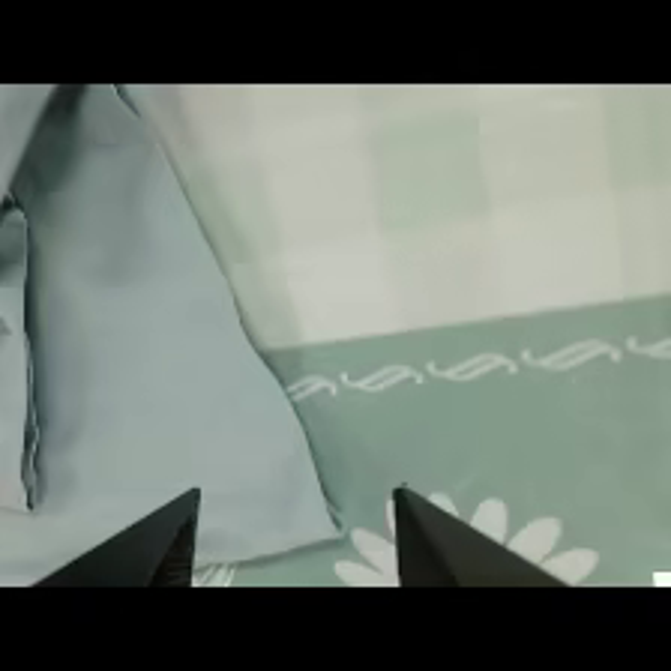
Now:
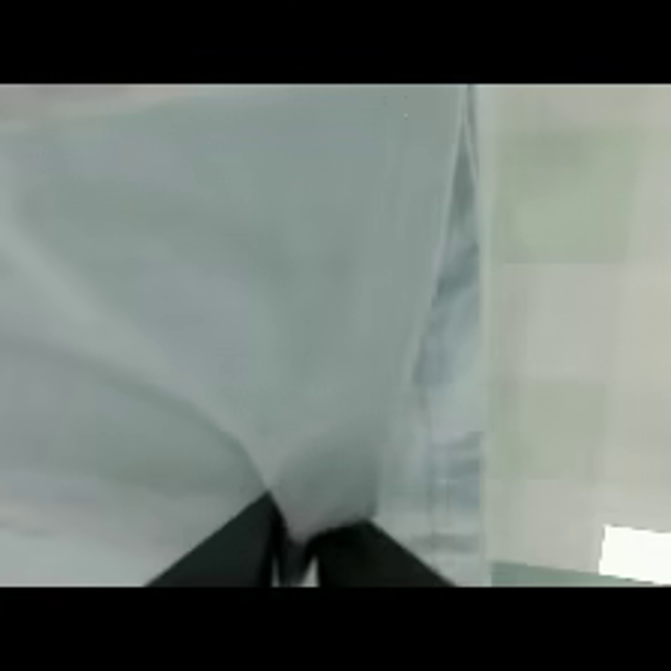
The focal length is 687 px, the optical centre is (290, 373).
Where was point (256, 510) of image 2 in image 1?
on the gripper
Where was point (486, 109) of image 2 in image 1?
out of view
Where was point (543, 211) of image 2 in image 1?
out of view
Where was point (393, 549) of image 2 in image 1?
on the gripper
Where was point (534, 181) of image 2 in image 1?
out of view
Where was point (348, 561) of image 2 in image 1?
on the gripper
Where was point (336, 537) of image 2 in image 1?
on the gripper
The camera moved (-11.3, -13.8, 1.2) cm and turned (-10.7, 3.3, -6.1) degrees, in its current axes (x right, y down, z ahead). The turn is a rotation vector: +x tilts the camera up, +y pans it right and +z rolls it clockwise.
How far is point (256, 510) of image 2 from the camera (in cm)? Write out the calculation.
In image 1: it moves with the camera, so can't triangulate
Depth by eye ≈ 17.4 cm
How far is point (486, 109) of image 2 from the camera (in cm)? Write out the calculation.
In image 1: out of view, so can't triangulate
Depth by eye ≈ 20.5 cm
